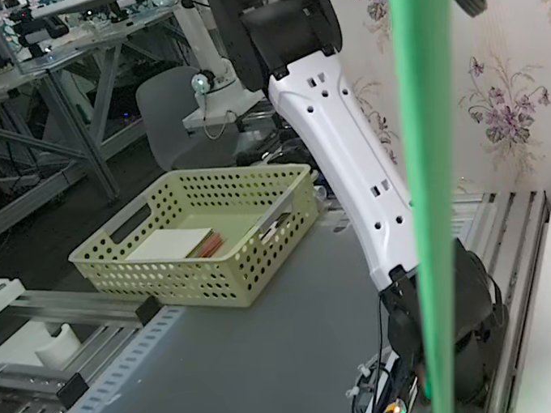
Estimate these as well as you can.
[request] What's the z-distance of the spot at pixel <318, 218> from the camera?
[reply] 87.4cm.
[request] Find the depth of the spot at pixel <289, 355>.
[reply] 66.0cm.
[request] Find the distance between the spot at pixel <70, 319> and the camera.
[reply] 92.5cm.
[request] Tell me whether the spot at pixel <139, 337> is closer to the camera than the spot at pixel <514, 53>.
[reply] No.
